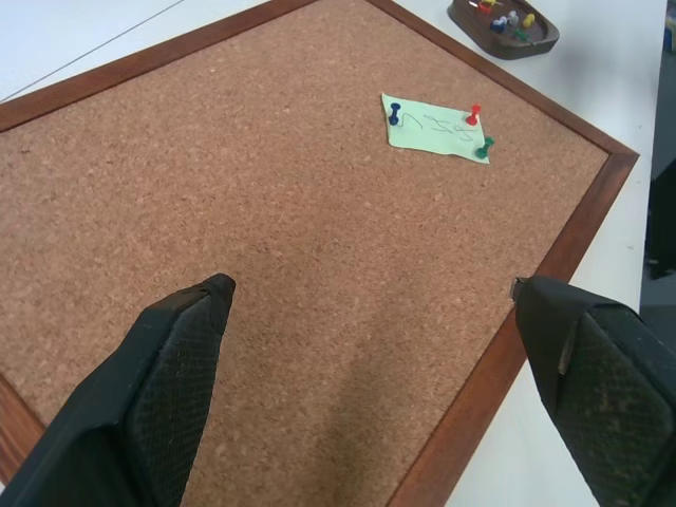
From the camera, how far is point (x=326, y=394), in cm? Approximately 17.7 cm
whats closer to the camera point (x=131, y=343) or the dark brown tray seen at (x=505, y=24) Point (x=131, y=343)
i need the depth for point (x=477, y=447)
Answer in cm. Approximately 17.9 cm
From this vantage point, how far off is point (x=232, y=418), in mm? Approximately 165 mm
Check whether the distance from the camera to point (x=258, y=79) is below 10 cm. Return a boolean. False
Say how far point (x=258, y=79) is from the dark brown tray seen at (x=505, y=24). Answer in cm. Approximately 25.0 cm
